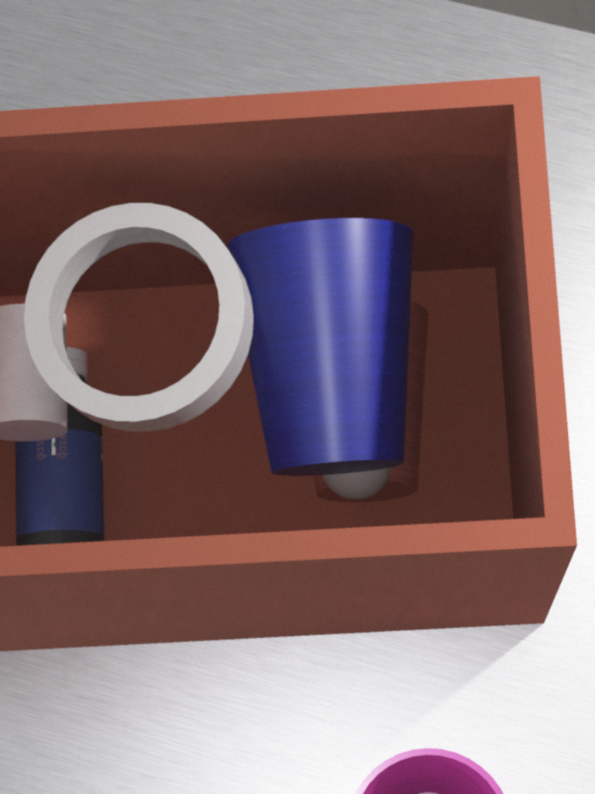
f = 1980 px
Find the depth of the cup at (329, 341). In cm, please.
86.1
what depth is the spot at pixel (534, 594) at
In cm, please.
89.8
Depth order question: does the spot at pixel (129, 680) come after the spot at pixel (333, 349) going away from the camera?
Yep.
What's the distance to the spot at pixel (108, 443) from the camera position, in cm?
102.7
what's the real distance the cup at (329, 341) to the spot at pixel (333, 349)
In cm, please.
0.4
Tell me the distance from the viewpoint to the spot at pixel (94, 97). In cm, please.
107.9
